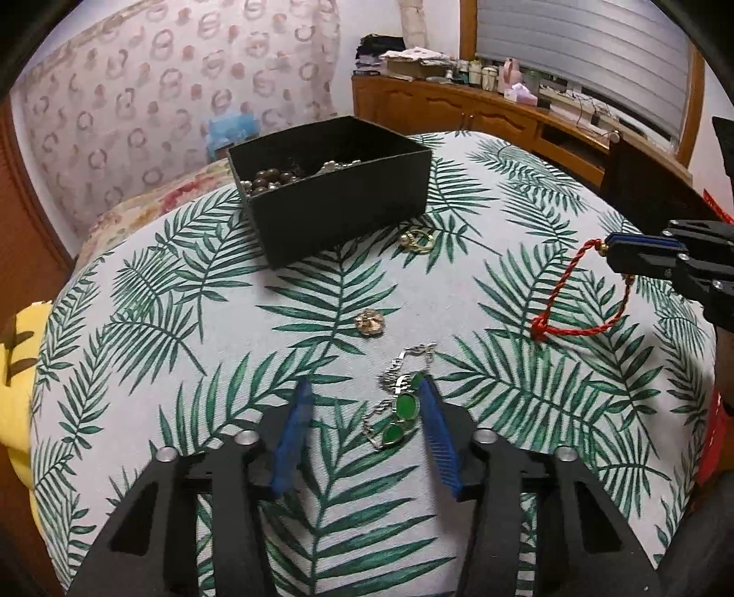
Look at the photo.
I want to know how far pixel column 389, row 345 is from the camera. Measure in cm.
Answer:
14.4 centimetres.
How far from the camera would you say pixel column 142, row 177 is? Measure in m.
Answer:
1.285 metres.
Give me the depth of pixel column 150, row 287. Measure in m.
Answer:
0.178 metres.
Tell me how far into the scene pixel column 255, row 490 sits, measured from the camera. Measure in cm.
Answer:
6.2 centimetres.
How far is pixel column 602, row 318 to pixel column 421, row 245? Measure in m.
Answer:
0.144 metres.
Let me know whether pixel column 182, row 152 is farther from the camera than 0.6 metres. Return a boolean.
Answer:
True
